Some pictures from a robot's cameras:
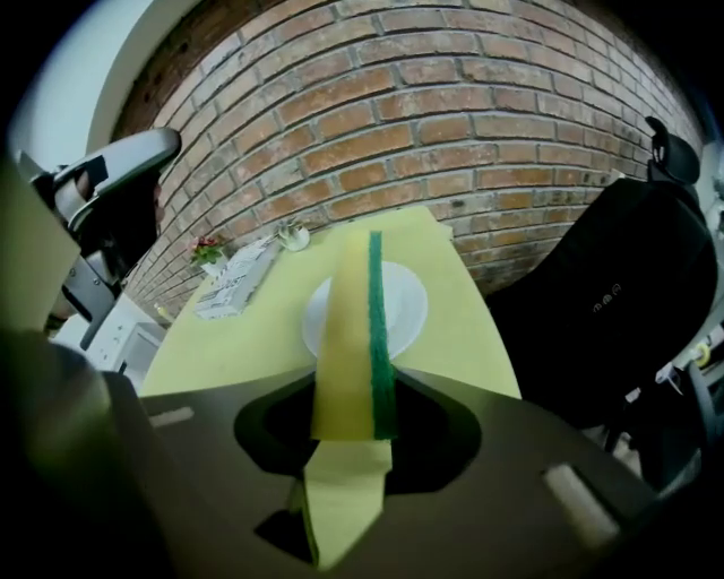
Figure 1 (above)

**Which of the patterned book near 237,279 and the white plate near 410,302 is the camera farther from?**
the patterned book

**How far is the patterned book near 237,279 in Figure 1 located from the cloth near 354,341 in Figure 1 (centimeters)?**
about 34.1 cm

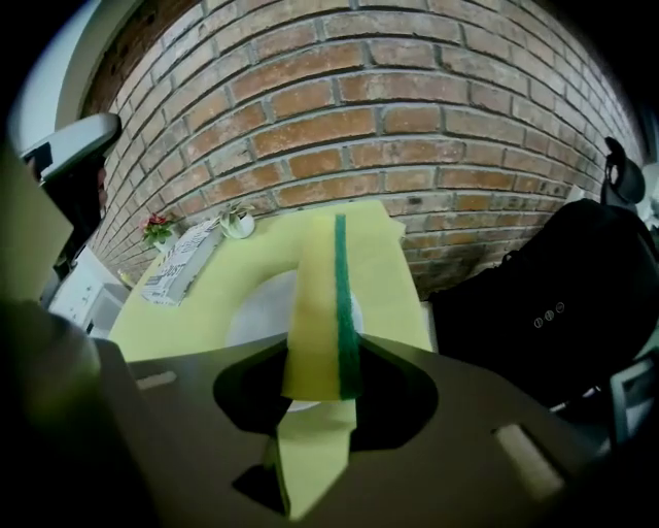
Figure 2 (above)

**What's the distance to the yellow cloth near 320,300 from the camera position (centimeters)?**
about 9.7 cm

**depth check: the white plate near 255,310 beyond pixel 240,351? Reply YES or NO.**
YES

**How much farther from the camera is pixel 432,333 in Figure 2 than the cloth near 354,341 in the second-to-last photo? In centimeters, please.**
26.5 cm

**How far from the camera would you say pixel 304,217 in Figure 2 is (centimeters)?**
about 32.8 cm

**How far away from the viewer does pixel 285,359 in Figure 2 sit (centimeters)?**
about 7.9 cm

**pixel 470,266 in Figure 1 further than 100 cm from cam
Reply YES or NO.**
NO

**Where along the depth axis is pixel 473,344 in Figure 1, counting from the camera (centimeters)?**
about 14.2 cm

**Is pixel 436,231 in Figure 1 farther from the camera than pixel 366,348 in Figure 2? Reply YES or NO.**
YES

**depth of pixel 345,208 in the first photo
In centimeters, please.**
about 38.9 cm

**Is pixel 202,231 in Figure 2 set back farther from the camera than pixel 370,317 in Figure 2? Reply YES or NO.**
YES

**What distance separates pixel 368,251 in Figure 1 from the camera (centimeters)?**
about 12.8 cm

